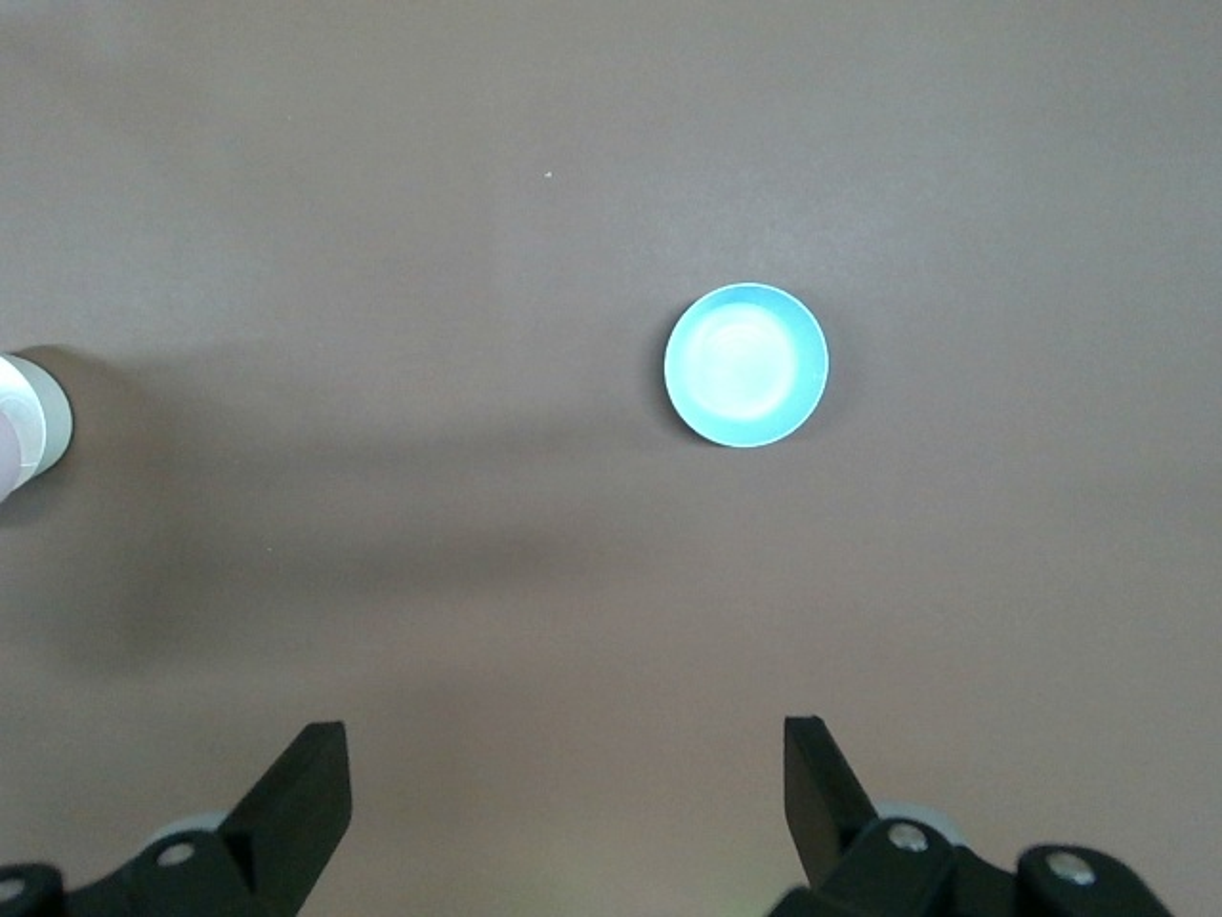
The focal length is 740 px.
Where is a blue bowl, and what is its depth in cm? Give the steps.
Pixel: (747, 367)
Opposite edges: (663, 365), (829, 365)
Span in the image = 829 - 663 = 166 px
Real span: about 12.5 cm
Depth = focal length * real span / span in the image = 740 * 12.5 / 166 = 55.7 cm
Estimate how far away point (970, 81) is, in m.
0.54
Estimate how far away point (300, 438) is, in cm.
60.0
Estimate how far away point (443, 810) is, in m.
0.65
